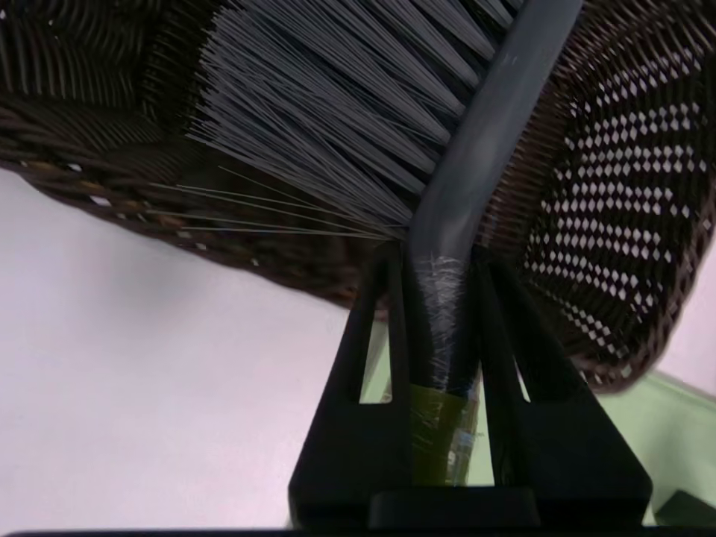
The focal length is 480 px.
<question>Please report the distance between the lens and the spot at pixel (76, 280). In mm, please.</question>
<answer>Roughly 236mm from the viewpoint.</answer>
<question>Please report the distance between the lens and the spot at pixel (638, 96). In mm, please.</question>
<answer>Roughly 251mm from the viewpoint.</answer>
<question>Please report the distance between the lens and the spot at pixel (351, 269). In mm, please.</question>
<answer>Roughly 171mm from the viewpoint.</answer>
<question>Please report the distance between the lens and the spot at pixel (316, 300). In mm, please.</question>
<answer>Roughly 266mm from the viewpoint.</answer>
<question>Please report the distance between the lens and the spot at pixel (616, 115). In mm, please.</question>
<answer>Roughly 261mm from the viewpoint.</answer>
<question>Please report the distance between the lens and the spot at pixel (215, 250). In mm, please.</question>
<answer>Roughly 161mm from the viewpoint.</answer>
